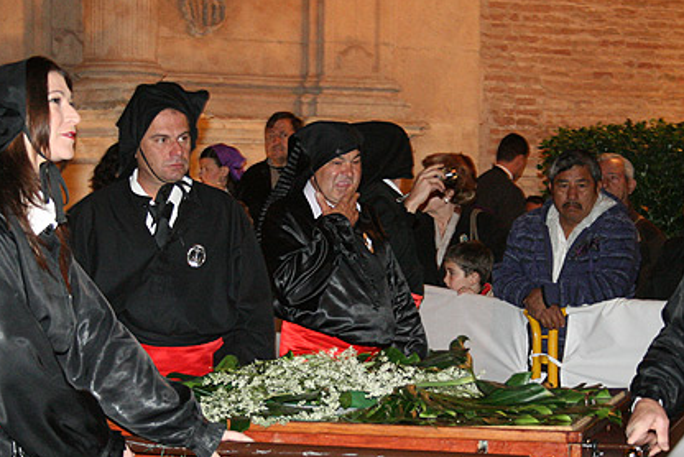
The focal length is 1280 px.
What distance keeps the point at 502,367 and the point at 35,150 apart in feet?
12.9

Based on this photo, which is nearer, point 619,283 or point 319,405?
point 319,405

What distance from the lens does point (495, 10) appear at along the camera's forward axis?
13005 mm

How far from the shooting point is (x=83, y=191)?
9569 millimetres

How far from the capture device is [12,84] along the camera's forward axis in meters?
3.48

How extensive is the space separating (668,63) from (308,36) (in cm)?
444

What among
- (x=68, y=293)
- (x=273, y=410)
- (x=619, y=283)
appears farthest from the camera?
(x=619, y=283)

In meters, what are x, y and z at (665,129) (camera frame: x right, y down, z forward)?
(2.27, -0.70, 9.07)

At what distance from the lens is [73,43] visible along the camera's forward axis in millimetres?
10346

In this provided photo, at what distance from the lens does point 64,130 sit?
3.56 m

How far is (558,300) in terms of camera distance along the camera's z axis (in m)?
6.80

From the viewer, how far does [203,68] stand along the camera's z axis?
1111cm

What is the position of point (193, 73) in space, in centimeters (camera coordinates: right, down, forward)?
(-129, -134, 1107)

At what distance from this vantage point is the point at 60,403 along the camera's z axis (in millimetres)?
3342

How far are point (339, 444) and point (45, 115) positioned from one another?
1.38 metres

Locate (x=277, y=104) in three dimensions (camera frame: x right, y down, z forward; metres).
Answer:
(-0.56, -1.08, 11.11)

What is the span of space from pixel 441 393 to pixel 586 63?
9.63 m

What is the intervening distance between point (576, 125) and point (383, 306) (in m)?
8.31

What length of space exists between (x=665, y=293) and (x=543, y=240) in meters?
0.89

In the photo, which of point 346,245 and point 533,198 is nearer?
point 346,245

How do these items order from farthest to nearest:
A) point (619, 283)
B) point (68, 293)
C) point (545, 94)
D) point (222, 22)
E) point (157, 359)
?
point (545, 94) → point (222, 22) → point (619, 283) → point (157, 359) → point (68, 293)

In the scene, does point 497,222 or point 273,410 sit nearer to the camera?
point 273,410

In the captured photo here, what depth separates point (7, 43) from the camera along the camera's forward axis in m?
9.97
